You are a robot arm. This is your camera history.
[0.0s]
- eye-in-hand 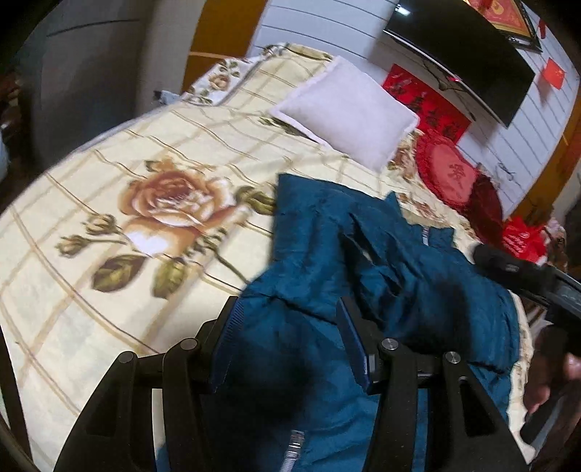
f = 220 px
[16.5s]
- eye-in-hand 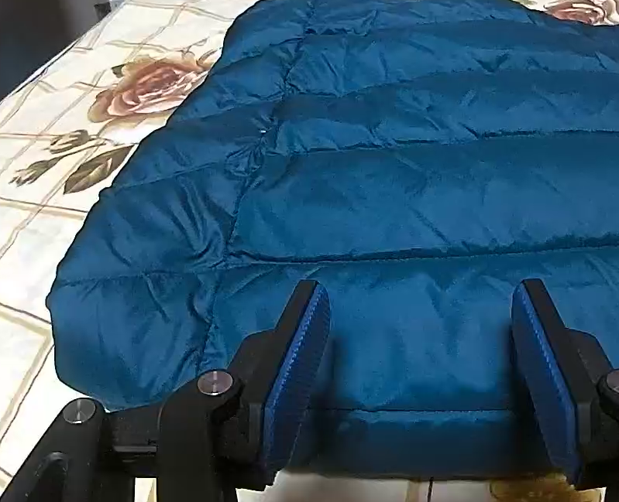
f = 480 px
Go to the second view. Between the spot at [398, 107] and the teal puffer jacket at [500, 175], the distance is 6.2 centimeters.
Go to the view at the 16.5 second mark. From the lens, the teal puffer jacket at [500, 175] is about 15.9 centimeters away.
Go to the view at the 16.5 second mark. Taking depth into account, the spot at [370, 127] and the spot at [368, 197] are 4.2 centimeters apart.
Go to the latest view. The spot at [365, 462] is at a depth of 15.8 centimeters.
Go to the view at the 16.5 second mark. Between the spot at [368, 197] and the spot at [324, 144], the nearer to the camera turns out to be the spot at [368, 197].
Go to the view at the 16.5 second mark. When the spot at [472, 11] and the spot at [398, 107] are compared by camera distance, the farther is the spot at [472, 11].
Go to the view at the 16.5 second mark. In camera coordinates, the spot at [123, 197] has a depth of 20.3 centimeters.
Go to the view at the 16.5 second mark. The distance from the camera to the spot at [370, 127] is 19.9 centimeters.
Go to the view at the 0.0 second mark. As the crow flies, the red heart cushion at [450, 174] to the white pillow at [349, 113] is 62.0 centimeters.
